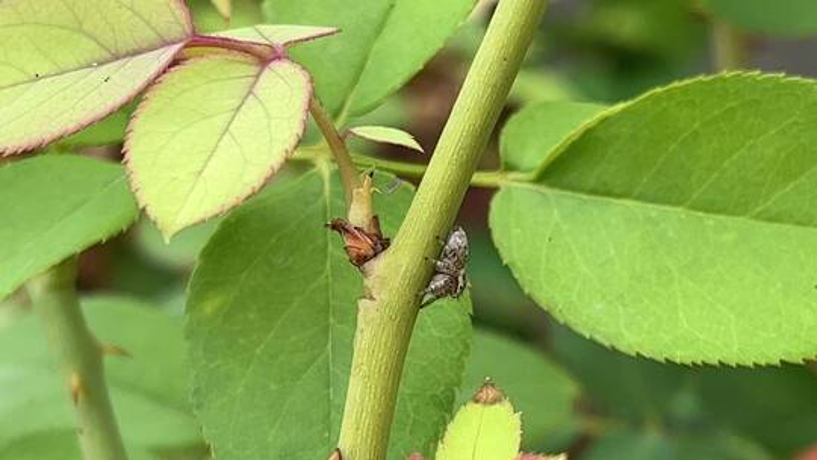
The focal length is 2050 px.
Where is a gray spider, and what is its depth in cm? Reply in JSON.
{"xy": [448, 270], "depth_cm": 18.1}
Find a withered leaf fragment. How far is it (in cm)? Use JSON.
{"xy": [360, 239], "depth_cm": 18.2}
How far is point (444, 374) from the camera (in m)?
0.211
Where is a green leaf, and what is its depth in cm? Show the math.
Location: (214, 135)
Edges: (139, 198), (298, 65)
Span in the image = √((298 − 139)² + (198 − 65)²) = 207 px
True span ≈ 1.7 cm
Depth = focal length × true span ÷ span in the image = 2050 × 1.7 ÷ 207 = 16.8 cm
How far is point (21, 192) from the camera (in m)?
0.228
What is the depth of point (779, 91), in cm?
21.3
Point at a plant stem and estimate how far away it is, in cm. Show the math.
Location: (336, 149)
Edges: (313, 97), (351, 205)
Span in the image = √((351 − 313)² + (205 − 97)²) = 114 px
True span ≈ 1.0 cm
Depth = focal length × true span ÷ span in the image = 2050 × 1.0 ÷ 114 = 18.0 cm
